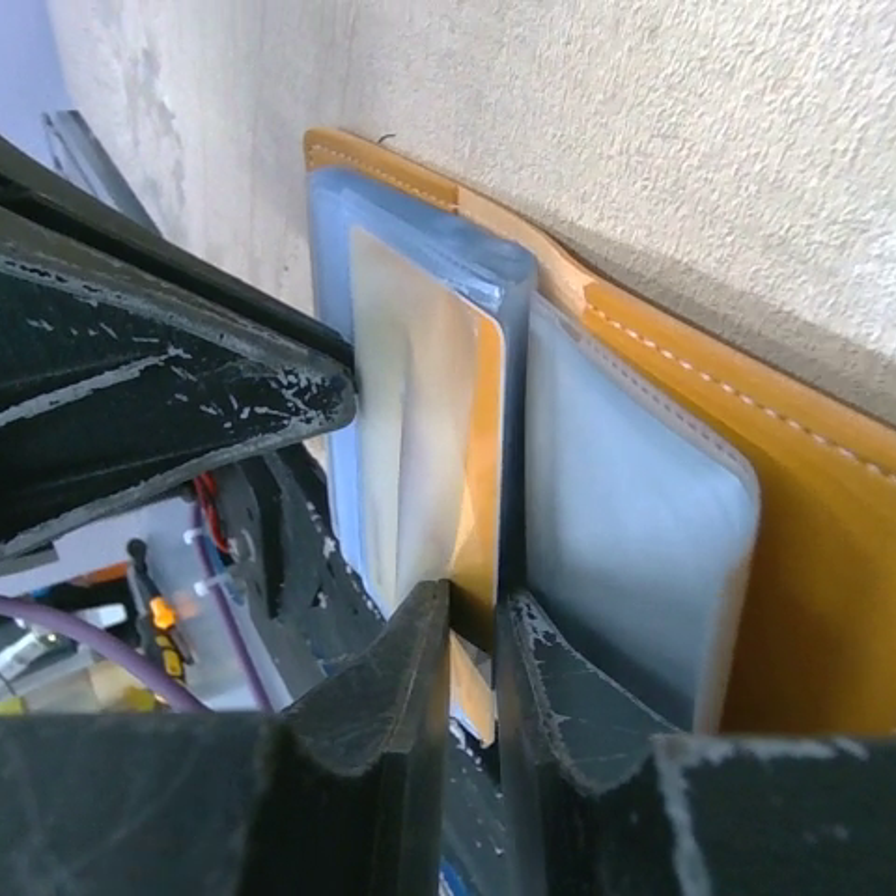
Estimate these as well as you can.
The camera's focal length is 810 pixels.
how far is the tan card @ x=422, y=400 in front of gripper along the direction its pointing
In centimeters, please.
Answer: 1.7
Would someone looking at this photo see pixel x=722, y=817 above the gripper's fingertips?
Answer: No.
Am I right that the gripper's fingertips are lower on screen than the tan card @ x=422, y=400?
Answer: Yes.
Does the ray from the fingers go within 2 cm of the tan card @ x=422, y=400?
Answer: No.
